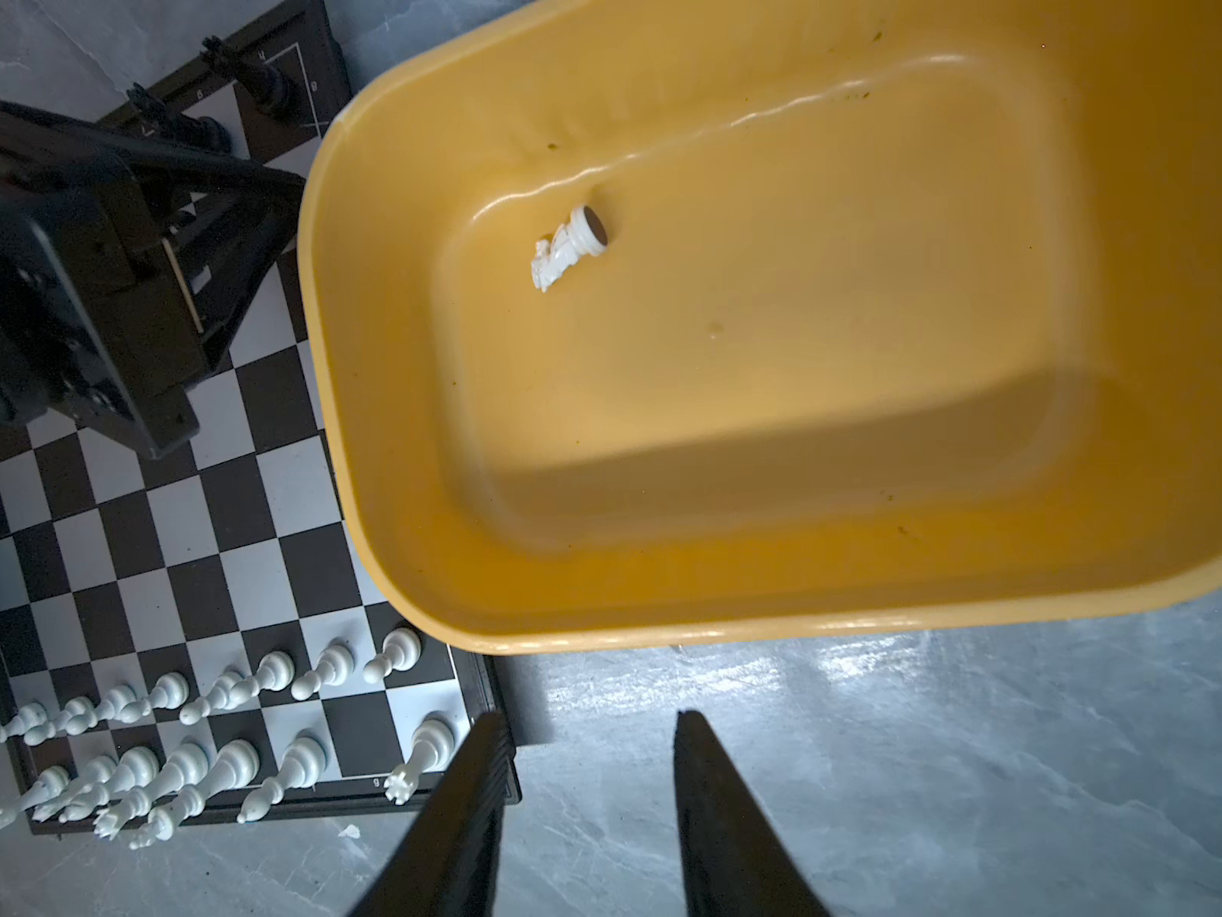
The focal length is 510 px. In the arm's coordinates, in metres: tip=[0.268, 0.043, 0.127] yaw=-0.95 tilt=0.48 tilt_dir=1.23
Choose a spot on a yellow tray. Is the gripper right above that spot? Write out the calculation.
Yellow tray: at (934, 364)
Where the gripper would land: (634, 625)
Gap right in the image ≈ 0.089 m
Gap up in the image ≈ 0.069 m
Image right, in the arm's axes = (cos(yaw), sin(yaw)) = (cos(-0.95), sin(-0.95)) = (0.582, -0.813)
Image up, in the arm's axes = (-sin(yaw), cos(yaw)) = (0.813, 0.582)
Move = gap right * image right + gap up * image up = 0.089 * (0.582, -0.813) + 0.069 * (0.813, 0.582) = (0.108, -0.032) m
Goal = tip + move = (0.268, 0.043) + (0.108, -0.032) = (0.376, 0.011) m
Length of the move = sqrt(0.108^2 + (-0.032)^2) = 0.113 m
Lined up (within 0.02 m)? 0.113 >= 0.02, so no
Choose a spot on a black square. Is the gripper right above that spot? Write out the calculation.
Black square: at (318, 555)
Where the gripper would land: (634, 625)
Gap right in the image ≈ -0.150 m
Gap up in the image ≈ -0.005 m (measured parallel to the ground, though from here the point appears above the landing spot)
Image right, in the arm's axes = (cos(yaw), sin(yaw)) = (cos(-0.95), sin(-0.95)) = (0.582, -0.813)
Image up, in the arm's axes = (-sin(yaw), cos(yaw)) = (0.813, 0.582)
Move = gap right * image right + gap up * image up = -0.150 * (0.582, -0.813) + (-0.005) * (0.813, 0.582) = (-0.091, 0.119) m
Goal = tip + move = (0.268, 0.043) + (-0.091, 0.119) = (0.177, 0.162) m
Length of the move = sqrt((-0.091)^2 + 0.119^2) = 0.150 m
Lined up (within 0.02 m)? 0.150 >= 0.02, so no
